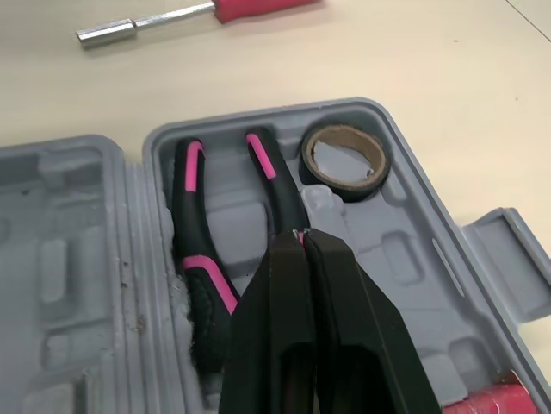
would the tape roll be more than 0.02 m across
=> Yes
